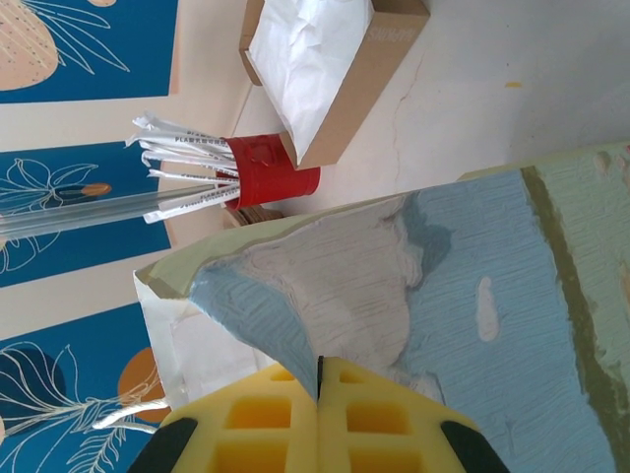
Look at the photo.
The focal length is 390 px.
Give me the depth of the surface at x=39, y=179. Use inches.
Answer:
29.0in.
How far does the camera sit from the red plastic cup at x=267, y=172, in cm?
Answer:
48.0cm.
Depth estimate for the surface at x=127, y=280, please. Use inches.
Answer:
35.4in.
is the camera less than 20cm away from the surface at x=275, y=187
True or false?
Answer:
False.
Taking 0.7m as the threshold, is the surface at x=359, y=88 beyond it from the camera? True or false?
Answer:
False.
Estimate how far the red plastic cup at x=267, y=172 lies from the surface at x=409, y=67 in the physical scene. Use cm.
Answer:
20.9cm.
